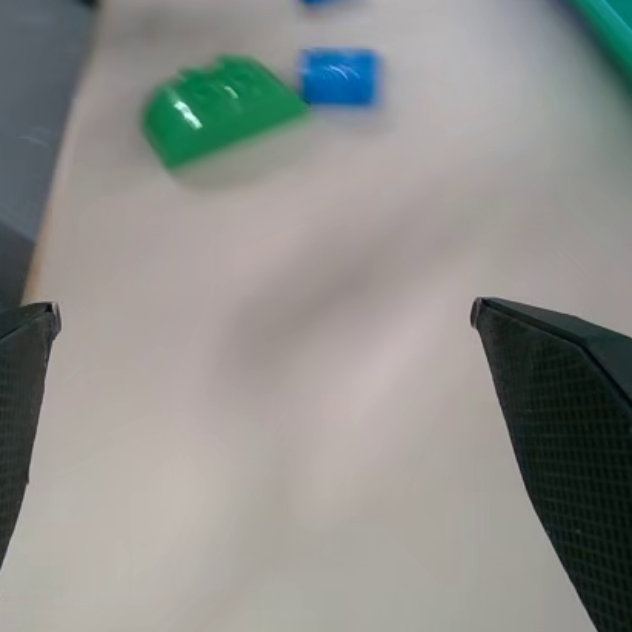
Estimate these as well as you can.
Which is narrower in reality: the small blue block seen at column 335, row 77 or the green block seen at column 206, row 109?
The small blue block
To bring the green block seen at column 206, row 109 to the small blue block seen at column 335, row 77, is the motion to the right or to the left in the image?
Right
